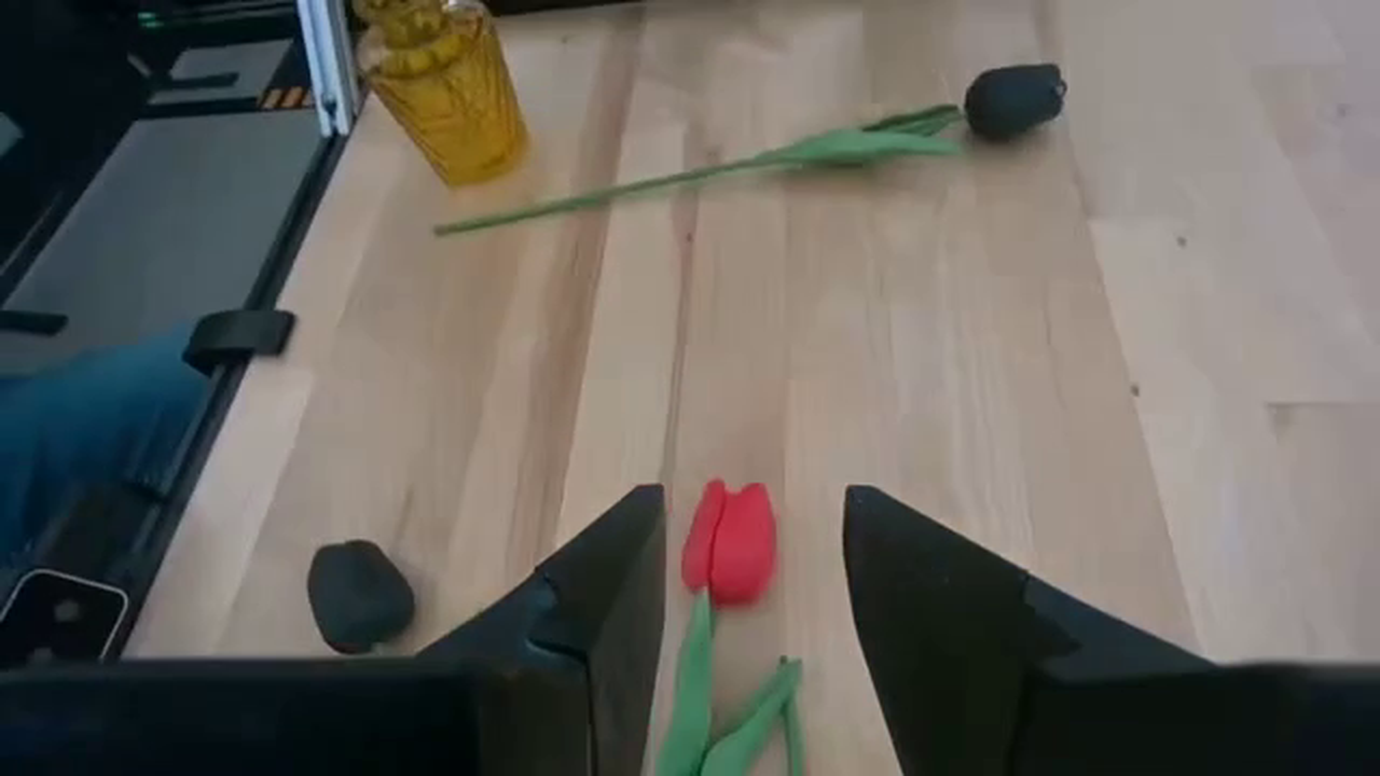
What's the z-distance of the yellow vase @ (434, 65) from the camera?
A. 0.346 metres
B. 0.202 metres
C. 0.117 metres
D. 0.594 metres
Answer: A.
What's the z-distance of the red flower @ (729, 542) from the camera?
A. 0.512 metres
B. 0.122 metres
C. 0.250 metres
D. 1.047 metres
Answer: C.
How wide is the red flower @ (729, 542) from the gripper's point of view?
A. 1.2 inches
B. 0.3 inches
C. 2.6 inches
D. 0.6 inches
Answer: A.
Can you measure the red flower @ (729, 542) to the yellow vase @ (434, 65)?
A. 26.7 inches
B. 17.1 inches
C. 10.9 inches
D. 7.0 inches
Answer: C.
